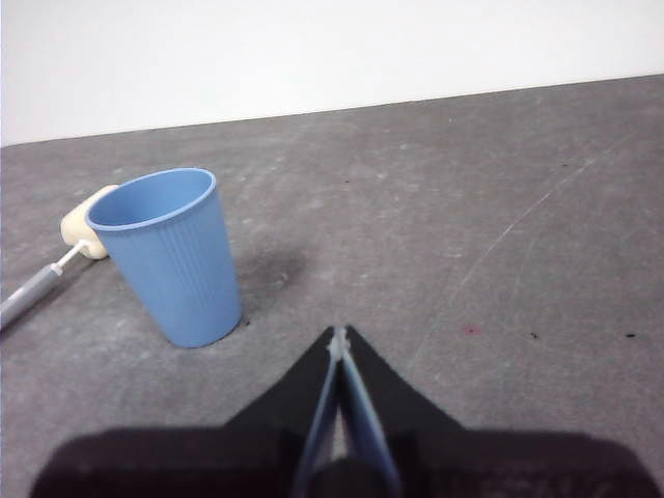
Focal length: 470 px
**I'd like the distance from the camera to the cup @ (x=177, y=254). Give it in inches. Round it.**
11

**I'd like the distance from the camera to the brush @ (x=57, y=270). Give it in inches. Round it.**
16

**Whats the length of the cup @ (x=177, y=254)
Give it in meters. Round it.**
0.12

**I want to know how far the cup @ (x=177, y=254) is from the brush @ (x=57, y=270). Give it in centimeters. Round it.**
21

